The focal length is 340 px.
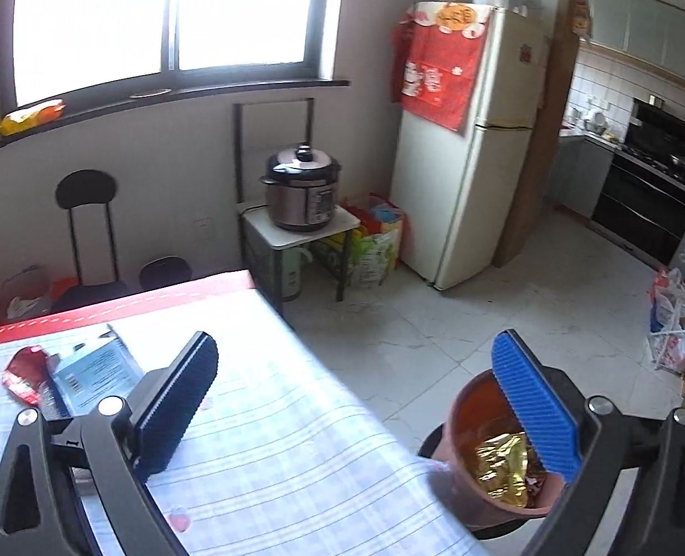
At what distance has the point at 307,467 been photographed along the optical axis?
0.324 m

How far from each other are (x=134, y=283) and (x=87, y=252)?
27.6 centimetres

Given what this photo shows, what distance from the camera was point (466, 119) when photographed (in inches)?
47.29

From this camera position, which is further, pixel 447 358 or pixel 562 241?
pixel 562 241

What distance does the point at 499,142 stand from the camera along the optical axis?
4.125ft

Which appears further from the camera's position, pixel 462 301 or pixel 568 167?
pixel 568 167

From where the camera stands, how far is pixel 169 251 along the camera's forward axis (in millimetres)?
1330

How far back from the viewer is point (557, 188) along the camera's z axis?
250.2cm

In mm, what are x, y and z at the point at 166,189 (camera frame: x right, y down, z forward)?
(-686, -324, 1172)

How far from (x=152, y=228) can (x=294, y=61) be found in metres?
0.959

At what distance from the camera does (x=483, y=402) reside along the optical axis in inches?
18.93

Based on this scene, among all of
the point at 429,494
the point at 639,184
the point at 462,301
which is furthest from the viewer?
the point at 639,184

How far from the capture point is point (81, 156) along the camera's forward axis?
34.47 inches

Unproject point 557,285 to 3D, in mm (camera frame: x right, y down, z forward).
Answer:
(1311, 78, 1803)

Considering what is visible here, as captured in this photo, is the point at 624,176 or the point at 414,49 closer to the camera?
the point at 414,49

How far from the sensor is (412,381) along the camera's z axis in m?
1.262

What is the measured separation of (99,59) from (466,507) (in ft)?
5.196

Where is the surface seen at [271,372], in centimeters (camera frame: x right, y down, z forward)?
(-9.0, 12.1, 41.9)

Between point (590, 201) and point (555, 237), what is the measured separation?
0.665 m

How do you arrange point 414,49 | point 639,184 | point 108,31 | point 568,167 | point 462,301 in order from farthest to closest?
point 568,167
point 639,184
point 462,301
point 414,49
point 108,31

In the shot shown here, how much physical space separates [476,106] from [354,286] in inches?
39.05

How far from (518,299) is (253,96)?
1631mm

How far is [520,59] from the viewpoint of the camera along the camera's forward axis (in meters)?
1.031
